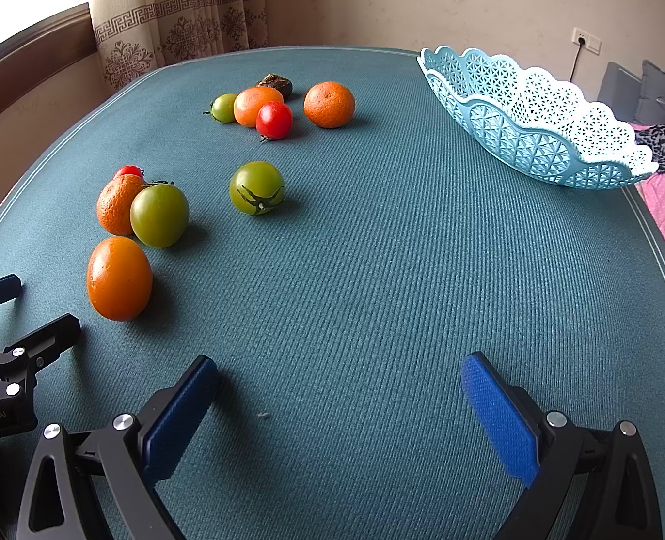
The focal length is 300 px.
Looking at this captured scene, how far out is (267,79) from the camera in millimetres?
238

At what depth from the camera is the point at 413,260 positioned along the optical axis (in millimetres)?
137

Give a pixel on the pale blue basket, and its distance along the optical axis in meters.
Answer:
(530, 131), 0.118 meters

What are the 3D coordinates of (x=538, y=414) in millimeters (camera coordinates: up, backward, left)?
(-41, -62, -58)

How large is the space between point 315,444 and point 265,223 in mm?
110

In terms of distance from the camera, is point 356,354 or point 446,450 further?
point 356,354

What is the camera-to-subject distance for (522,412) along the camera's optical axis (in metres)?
0.064

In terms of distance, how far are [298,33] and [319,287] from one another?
58.58 inches

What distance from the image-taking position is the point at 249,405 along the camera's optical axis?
0.102 m

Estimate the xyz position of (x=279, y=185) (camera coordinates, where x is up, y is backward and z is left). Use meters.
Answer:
(0.044, -0.147, 0.027)

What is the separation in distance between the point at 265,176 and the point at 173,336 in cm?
8.9

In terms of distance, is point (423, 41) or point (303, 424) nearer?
point (303, 424)

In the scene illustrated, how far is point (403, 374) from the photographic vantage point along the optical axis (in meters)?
0.107

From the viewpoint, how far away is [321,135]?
20.9cm

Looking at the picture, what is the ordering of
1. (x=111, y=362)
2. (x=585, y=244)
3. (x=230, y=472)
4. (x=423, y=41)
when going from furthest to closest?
(x=423, y=41) → (x=585, y=244) → (x=111, y=362) → (x=230, y=472)

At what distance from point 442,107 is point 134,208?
276 mm

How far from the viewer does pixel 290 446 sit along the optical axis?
0.093 metres

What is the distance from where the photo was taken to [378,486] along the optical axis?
8.3 cm
